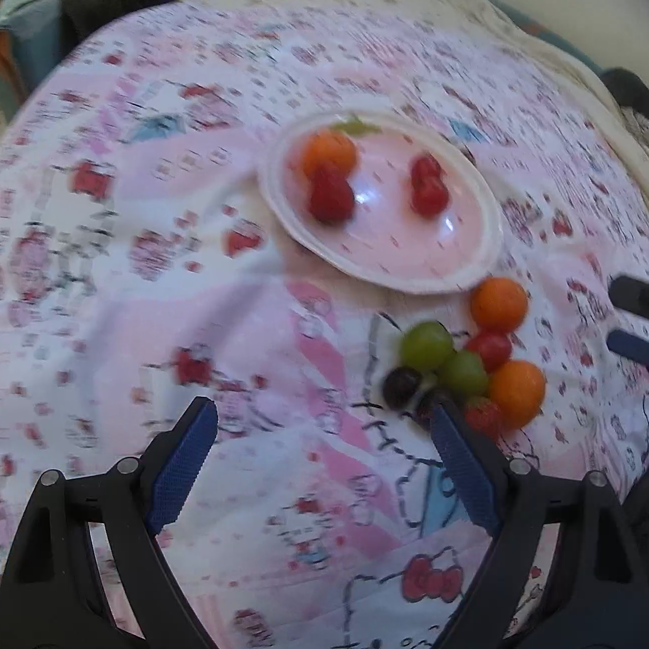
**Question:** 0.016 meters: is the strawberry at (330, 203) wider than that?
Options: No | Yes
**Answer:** Yes

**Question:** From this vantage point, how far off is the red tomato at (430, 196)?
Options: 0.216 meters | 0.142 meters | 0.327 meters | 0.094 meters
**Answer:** 0.216 meters

